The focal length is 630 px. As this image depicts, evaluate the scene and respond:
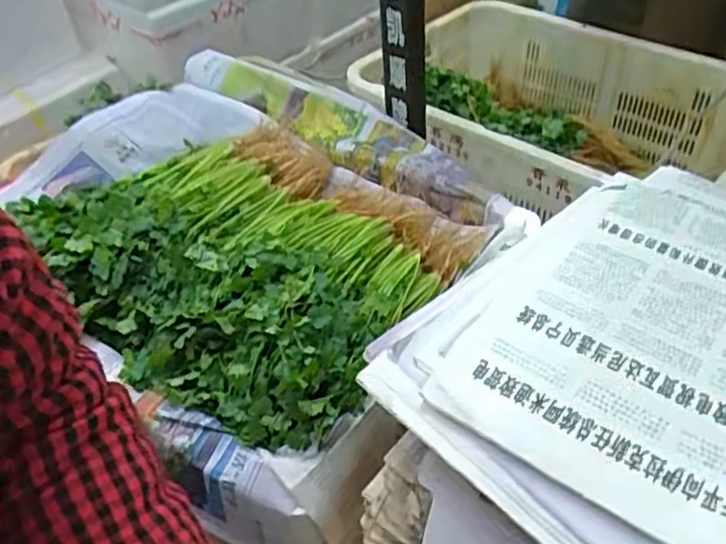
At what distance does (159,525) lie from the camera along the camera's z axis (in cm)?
35.8

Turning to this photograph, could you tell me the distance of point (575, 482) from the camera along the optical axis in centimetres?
32.9

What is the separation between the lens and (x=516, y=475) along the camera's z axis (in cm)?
34.0

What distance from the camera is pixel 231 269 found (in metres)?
0.607

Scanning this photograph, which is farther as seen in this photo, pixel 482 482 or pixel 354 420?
pixel 354 420

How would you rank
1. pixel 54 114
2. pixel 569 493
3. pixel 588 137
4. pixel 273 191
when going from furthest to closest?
pixel 54 114
pixel 588 137
pixel 273 191
pixel 569 493

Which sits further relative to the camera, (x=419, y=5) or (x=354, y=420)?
(x=419, y=5)

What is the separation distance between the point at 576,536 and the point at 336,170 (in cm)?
58.5

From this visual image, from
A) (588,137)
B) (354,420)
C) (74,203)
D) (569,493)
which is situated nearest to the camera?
(569,493)

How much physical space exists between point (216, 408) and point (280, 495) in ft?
0.313

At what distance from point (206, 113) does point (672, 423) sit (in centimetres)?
70.8

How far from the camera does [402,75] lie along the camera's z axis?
79.8cm

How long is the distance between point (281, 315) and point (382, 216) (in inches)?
6.99

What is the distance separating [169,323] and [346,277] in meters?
0.165

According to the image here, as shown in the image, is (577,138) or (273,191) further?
(577,138)

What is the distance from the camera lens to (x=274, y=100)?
86.9 cm

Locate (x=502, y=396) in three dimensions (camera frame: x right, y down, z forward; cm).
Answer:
(8.2, 7.4, 36.7)

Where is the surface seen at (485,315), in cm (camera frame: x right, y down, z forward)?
(8.0, 2.9, 40.7)

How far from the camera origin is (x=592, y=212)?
0.475 m

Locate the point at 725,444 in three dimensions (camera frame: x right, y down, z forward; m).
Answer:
(0.198, 0.094, 0.330)

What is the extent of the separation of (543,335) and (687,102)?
86.4cm

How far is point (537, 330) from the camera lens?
0.397 metres

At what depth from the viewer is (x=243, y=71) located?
0.886 meters
